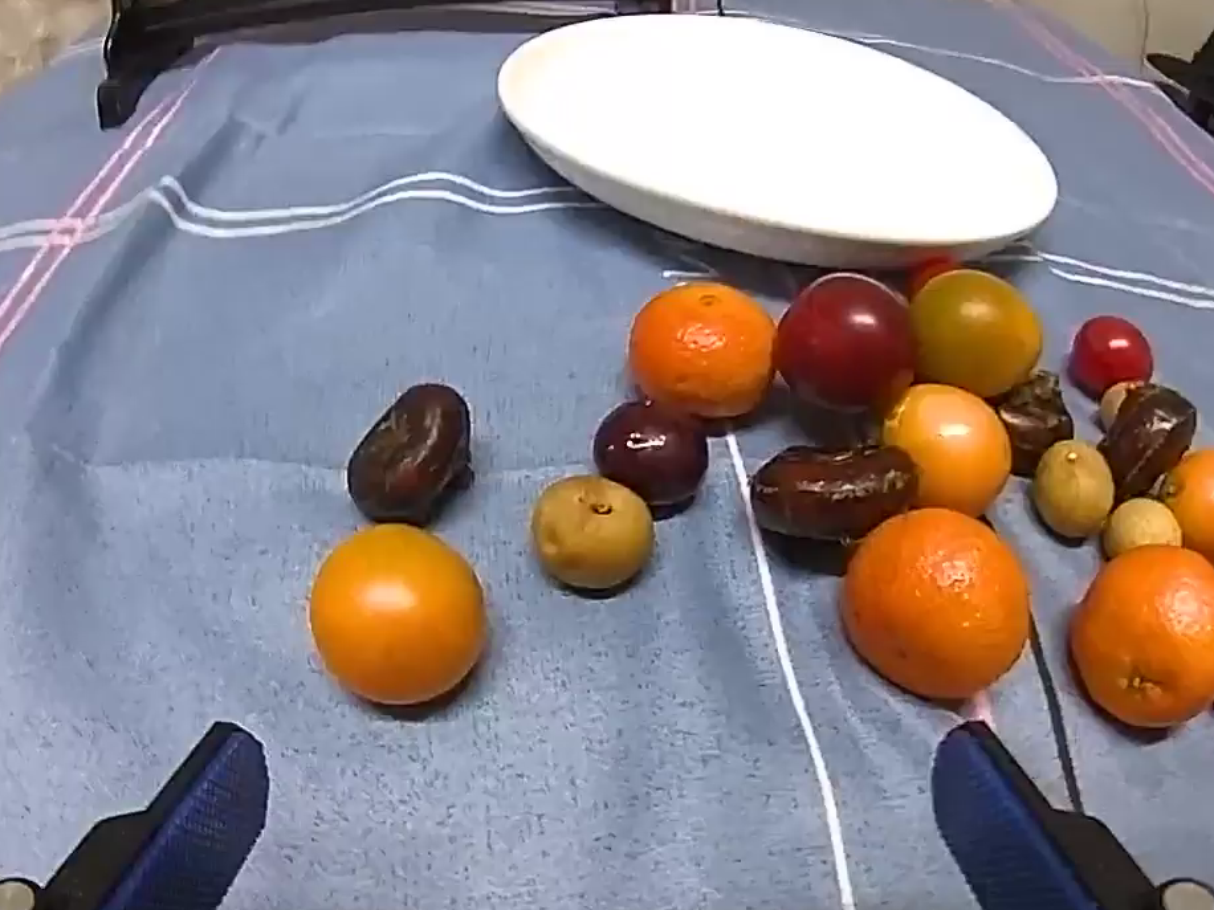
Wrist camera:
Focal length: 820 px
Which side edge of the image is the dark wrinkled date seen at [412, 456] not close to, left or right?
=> right
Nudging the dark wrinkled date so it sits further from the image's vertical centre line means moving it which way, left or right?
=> left
